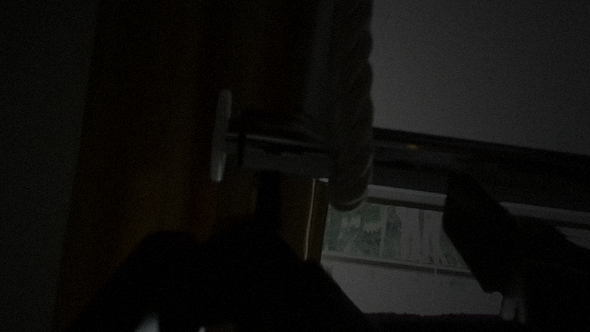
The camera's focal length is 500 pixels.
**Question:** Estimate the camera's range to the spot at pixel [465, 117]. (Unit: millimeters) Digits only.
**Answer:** 1148

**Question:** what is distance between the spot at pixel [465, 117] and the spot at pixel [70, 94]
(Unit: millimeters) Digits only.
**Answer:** 864

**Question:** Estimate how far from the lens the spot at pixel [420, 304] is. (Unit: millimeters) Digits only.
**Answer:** 1238

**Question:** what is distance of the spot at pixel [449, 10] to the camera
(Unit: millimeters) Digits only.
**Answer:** 1149

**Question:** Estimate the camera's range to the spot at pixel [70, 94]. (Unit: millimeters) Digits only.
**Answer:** 1026

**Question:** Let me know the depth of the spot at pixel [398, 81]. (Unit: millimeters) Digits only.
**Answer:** 1142

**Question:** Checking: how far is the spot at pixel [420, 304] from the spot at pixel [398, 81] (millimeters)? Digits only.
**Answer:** 538

